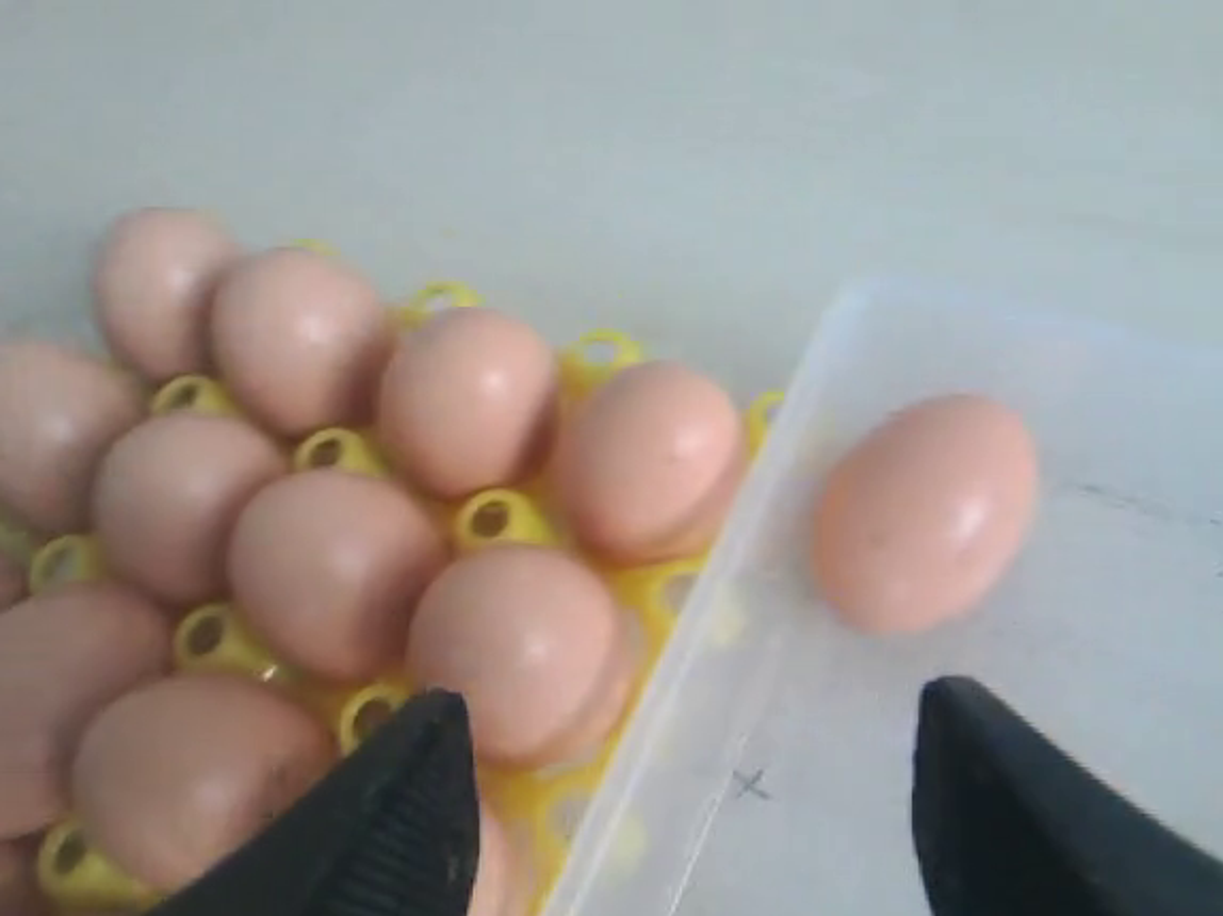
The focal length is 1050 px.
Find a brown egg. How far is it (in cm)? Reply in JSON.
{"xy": [925, 510], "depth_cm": 22.1}
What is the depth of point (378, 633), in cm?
21.2
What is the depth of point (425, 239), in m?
0.34
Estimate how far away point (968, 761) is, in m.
0.10
